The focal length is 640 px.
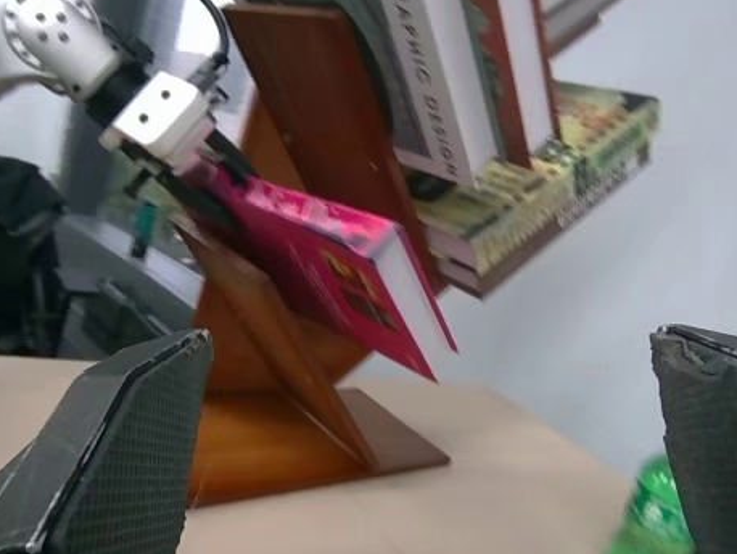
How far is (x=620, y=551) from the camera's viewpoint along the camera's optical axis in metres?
0.507

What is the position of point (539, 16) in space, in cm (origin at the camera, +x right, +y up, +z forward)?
(10.5, 15.9, 38.8)

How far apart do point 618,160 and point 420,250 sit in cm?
18.8

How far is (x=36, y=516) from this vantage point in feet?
0.192

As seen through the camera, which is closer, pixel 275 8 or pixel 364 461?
pixel 275 8

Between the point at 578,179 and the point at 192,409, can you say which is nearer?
the point at 192,409

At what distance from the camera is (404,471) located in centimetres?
60.5

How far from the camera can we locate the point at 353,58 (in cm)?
44.9

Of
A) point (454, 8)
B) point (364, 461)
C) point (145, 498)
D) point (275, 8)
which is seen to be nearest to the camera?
point (145, 498)

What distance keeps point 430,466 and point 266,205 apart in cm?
31.7

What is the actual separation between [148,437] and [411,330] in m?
0.390

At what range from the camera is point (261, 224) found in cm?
49.5

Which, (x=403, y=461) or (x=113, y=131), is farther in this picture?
(x=403, y=461)

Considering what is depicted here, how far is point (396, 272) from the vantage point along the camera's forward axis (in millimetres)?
434

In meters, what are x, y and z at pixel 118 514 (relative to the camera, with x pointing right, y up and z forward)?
(-0.027, -0.026, 0.068)

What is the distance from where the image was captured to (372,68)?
1.463 feet

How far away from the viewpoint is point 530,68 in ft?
1.306

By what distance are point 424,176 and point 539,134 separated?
0.133 metres

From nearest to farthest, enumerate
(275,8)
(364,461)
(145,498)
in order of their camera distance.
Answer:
(145,498) → (275,8) → (364,461)

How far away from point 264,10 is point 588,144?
0.278 m

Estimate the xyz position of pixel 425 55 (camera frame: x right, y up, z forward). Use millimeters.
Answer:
(35, 136, 391)

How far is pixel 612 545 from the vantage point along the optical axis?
575 millimetres

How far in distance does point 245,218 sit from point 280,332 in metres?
0.095
